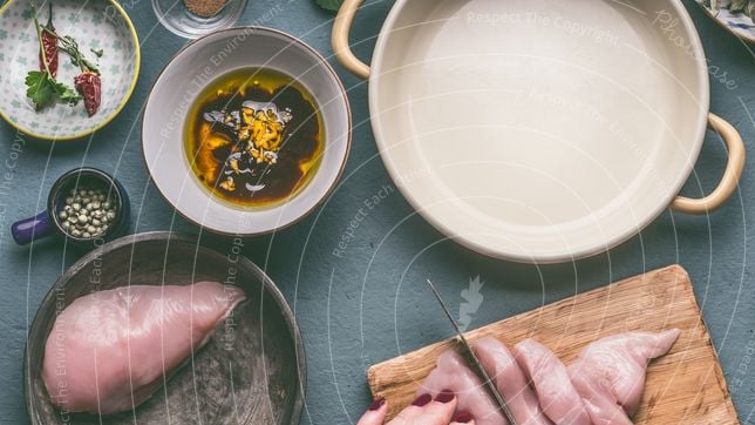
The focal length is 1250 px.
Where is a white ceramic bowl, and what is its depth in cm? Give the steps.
Pixel: (194, 85)
Endpoints: (168, 200), (315, 52)
Span in the image = √((315 − 168)² + (200 − 52)²) = 209 px
Physical span ≈ 14.5 cm
Depth = focal length × physical span ÷ span in the image = 1250 × 14.5 ÷ 209 = 86.7 cm
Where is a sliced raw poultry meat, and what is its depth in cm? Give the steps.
Pixel: (552, 391)
Endpoints: (419, 391), (644, 384)
Span in the image = √((644 − 419)² + (391 − 384)²) = 225 px
Physical span ≈ 15.8 cm
Depth = focal length × physical span ÷ span in the image = 1250 × 15.8 ÷ 225 = 87.8 cm
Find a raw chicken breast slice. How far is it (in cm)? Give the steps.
Pixel: (129, 343)
Endpoints: (47, 383), (239, 289)
Span in the image = √((239 − 47)² + (383 − 289)²) = 214 px
Physical span ≈ 14.8 cm
Depth = focal length × physical span ÷ span in the image = 1250 × 14.8 ÷ 214 = 86.4 cm
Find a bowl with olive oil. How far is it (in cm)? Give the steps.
Pixel: (247, 130)
Endpoints: (168, 201), (325, 62)
Span in the image = √((325 − 168)² + (201 − 62)²) = 210 px
Physical span ≈ 14.6 cm
Depth = focal length × physical span ÷ span in the image = 1250 × 14.6 ÷ 210 = 86.9 cm
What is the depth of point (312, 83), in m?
0.876
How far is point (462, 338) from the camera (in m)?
0.875
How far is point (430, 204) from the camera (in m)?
0.880
